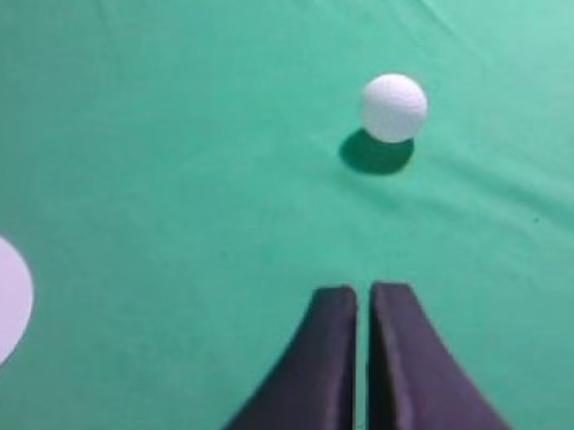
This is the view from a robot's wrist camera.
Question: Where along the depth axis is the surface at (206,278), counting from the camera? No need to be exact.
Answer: 40 cm

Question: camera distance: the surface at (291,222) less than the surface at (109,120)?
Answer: yes

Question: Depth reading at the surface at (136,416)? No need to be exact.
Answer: 35 cm

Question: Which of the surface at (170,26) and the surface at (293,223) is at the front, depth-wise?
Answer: the surface at (293,223)

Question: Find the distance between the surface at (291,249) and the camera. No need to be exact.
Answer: 41 cm

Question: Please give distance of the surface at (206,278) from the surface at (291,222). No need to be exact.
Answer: 6 cm

